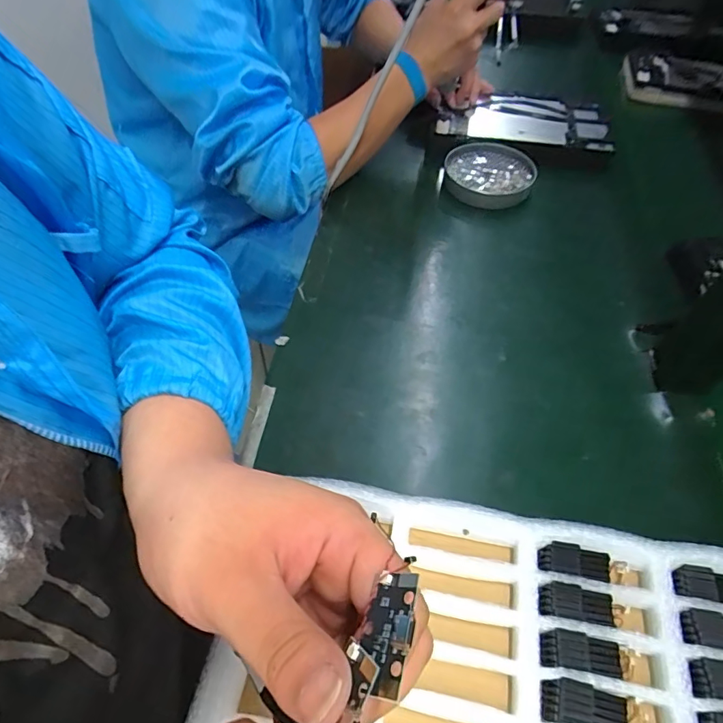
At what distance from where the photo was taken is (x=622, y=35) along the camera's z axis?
106.5cm

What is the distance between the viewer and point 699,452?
1.309 ft

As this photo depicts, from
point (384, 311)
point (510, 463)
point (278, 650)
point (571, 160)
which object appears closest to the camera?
point (278, 650)

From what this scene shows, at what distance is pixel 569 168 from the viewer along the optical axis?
666 mm

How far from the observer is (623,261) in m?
0.54

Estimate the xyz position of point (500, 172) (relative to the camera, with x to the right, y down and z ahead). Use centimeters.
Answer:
(18.5, -25.1, 62.9)

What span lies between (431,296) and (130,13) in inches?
17.07

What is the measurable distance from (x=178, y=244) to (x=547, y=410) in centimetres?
33.7

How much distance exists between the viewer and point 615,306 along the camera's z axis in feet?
1.61

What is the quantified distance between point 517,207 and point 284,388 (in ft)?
1.30

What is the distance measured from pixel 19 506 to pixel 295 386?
251 millimetres

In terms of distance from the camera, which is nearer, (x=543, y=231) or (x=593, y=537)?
(x=593, y=537)

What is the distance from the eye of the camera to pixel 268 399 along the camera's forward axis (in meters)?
0.41

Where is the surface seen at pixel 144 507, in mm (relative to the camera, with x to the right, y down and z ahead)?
(-88, 59, 186)

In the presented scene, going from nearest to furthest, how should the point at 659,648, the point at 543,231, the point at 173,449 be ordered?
1. the point at 173,449
2. the point at 659,648
3. the point at 543,231

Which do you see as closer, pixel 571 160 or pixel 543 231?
pixel 543 231

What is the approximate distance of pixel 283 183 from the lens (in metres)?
0.55

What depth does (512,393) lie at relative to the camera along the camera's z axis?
1.403 feet

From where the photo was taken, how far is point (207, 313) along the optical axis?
0.30 metres

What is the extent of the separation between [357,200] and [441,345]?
256mm

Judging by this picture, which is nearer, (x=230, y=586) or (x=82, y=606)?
(x=230, y=586)

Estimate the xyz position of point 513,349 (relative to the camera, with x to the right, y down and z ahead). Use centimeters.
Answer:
(14.7, -1.2, 45.5)

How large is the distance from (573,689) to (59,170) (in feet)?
1.23
